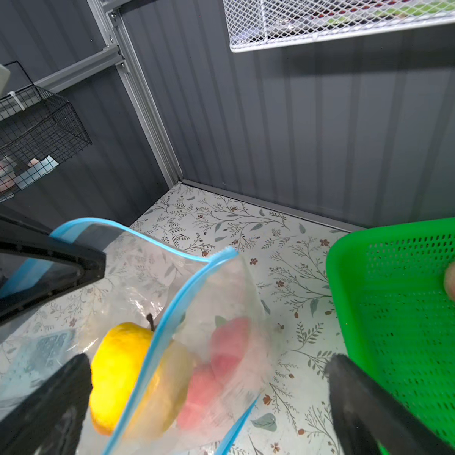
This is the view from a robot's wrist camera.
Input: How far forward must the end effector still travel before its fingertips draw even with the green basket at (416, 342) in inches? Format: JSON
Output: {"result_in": 7.4}
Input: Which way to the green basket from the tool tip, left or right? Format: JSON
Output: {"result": "right"}
